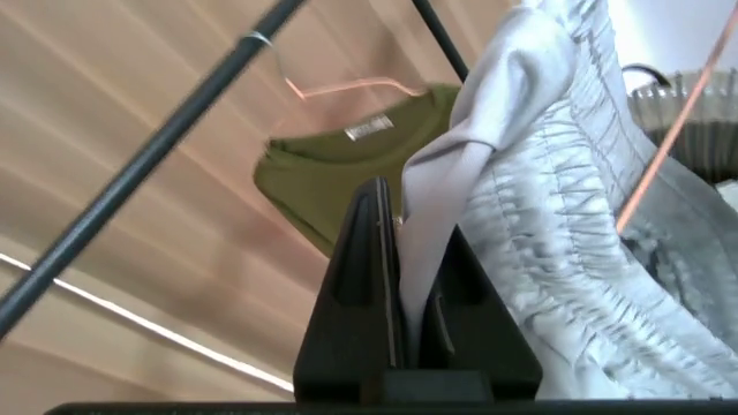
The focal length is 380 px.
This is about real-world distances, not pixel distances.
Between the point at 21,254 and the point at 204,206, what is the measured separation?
24.5cm

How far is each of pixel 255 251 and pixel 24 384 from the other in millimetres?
374

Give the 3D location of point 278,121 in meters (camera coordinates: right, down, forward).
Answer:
(-0.164, -0.159, 0.688)

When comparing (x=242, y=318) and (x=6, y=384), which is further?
(x=242, y=318)

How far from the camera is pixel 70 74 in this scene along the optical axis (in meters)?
0.495

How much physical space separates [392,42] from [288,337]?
67.2 centimetres

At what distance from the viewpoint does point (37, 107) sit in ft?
1.563

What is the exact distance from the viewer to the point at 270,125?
0.680m

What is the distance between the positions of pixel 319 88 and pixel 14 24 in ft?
1.441

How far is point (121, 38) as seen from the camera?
1.698ft

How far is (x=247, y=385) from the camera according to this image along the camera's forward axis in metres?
0.739

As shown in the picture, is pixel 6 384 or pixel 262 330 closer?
pixel 6 384

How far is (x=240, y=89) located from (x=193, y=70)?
0.270 ft

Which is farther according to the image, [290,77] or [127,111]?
[290,77]

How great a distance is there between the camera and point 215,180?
645mm

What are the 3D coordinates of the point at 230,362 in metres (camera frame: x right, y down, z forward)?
(-0.263, 0.299, 0.707)

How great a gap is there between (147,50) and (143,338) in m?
0.457

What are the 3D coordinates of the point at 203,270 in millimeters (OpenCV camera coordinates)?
(-289, 112, 654)

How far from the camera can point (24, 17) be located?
0.462 metres

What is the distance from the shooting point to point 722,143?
0.797m

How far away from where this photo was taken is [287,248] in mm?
750
